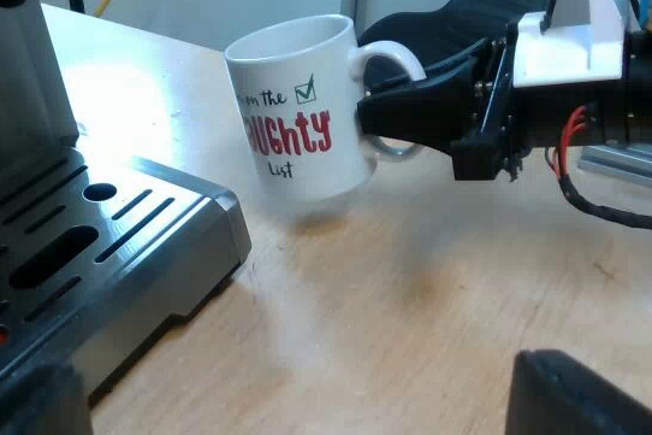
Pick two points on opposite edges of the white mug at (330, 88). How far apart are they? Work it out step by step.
Actual size ≈ 11.0 cm
Edge pixels: (311, 17), (357, 184)
Size in pixels = √((357 − 311)² + (184 − 17)²) = 173 px
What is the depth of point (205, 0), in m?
1.425
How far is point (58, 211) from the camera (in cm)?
40.1
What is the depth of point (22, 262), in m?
0.366
